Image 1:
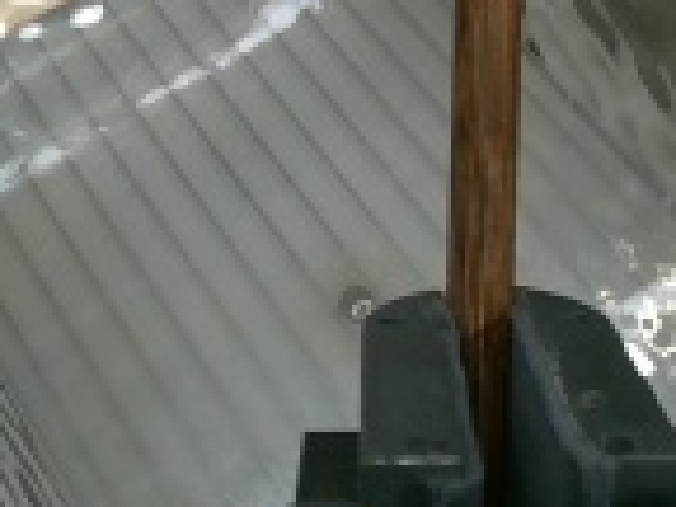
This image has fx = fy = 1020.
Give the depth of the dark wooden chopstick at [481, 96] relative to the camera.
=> The camera is 8.9 cm from the dark wooden chopstick at [481, 96].
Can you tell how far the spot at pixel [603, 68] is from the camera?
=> Looks like 23.4 cm.
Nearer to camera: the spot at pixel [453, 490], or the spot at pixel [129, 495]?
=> That would be the spot at pixel [453, 490].
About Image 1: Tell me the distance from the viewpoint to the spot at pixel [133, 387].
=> It's about 22.5 cm away.
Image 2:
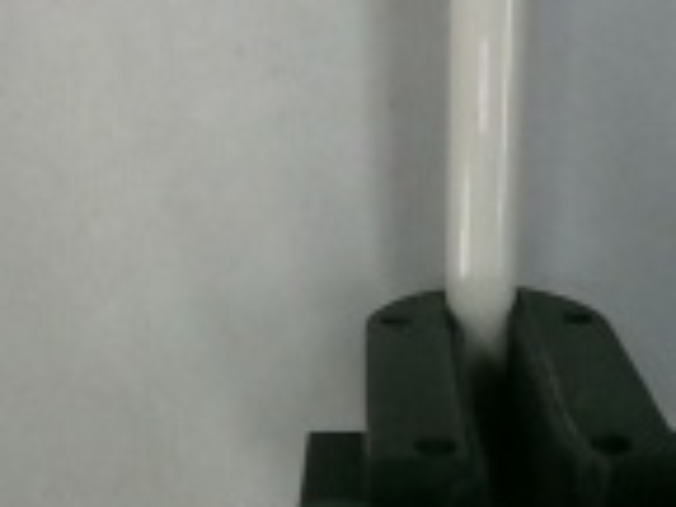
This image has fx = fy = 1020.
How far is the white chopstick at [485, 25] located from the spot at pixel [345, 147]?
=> Roughly 2.0 cm in a straight line.
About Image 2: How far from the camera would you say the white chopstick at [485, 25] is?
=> Around 10.4 cm.
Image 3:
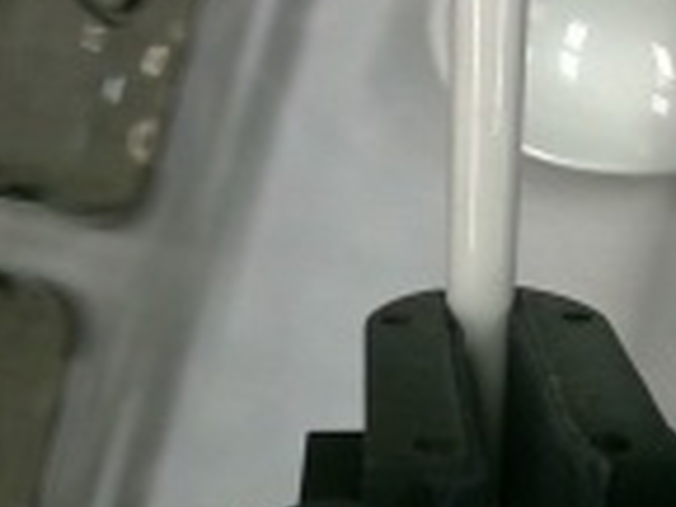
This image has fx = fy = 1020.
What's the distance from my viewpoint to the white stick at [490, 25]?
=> About 8.7 cm.
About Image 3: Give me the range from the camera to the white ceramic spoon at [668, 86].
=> It's about 19.0 cm away.
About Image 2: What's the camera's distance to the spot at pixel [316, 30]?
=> About 10.8 cm from the camera.
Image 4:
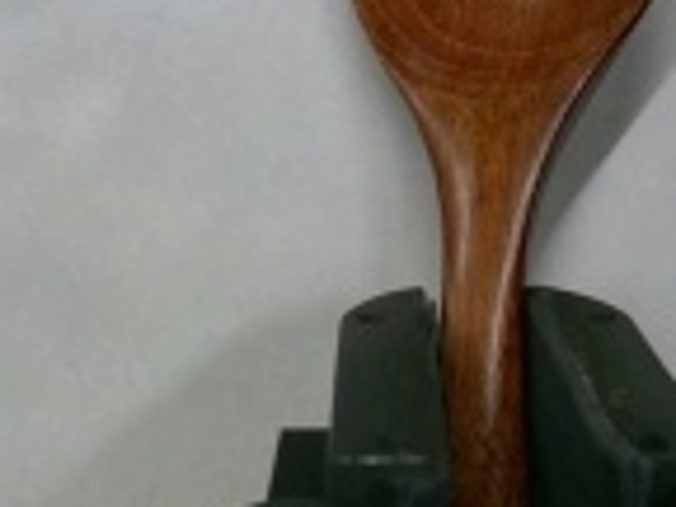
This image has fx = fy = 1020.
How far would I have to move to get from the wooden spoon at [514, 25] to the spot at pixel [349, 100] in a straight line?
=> I'd say 3.0 cm.
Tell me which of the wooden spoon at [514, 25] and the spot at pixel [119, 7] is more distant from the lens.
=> My answer is the spot at pixel [119, 7].
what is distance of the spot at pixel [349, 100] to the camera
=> The camera is 12.6 cm from the spot at pixel [349, 100].
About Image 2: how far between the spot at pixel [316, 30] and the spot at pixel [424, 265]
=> Roughly 2.7 cm.
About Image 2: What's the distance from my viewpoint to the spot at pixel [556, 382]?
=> Roughly 8.1 cm.
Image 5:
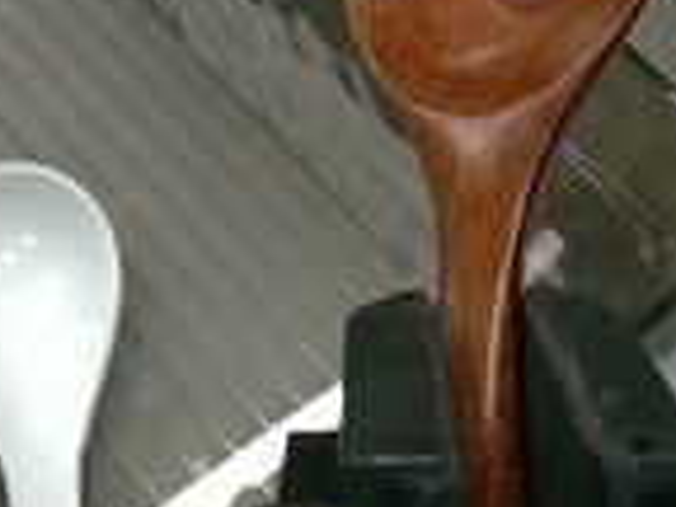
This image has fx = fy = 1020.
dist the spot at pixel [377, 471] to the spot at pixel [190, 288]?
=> About 19.2 cm, straight-line.
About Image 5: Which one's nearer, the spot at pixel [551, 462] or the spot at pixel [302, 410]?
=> The spot at pixel [551, 462] sits closer.
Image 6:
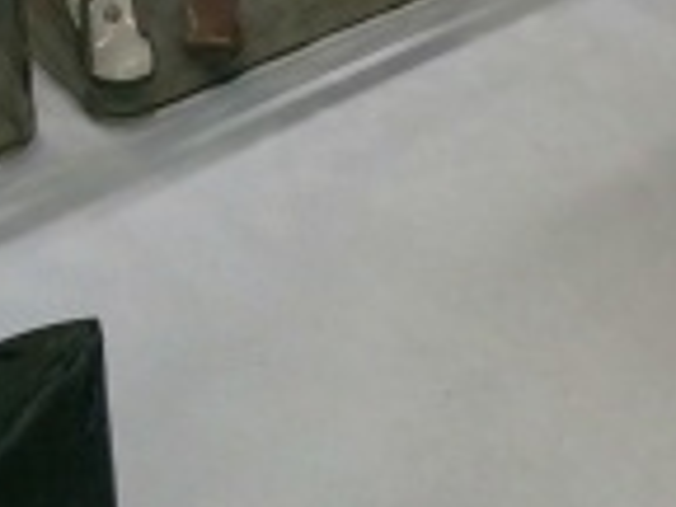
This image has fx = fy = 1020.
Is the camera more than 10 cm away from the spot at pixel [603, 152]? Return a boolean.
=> true
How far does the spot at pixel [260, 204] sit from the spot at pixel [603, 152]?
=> Estimated: 10.0 cm.
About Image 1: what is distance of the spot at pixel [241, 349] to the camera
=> It's about 22.7 cm away.
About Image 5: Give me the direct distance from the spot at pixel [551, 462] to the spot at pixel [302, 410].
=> roughly 16.6 cm
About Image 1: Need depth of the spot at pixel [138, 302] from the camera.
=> That's 23.4 cm.
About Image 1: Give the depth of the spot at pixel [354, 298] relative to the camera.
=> I'd say 23.0 cm.
